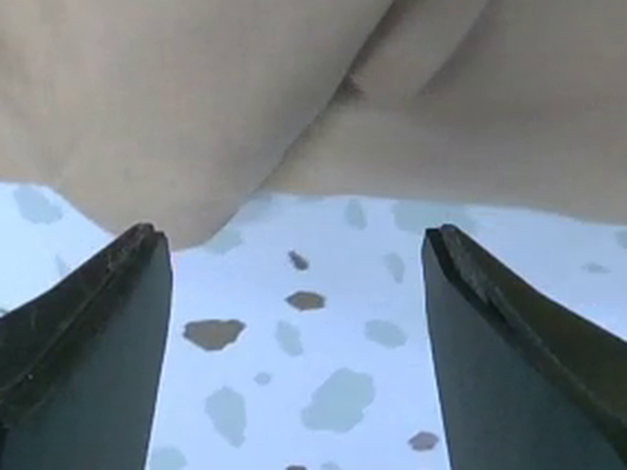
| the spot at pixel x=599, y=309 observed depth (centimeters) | 22 |
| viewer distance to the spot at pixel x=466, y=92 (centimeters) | 19 |
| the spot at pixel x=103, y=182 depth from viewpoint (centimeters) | 21 |
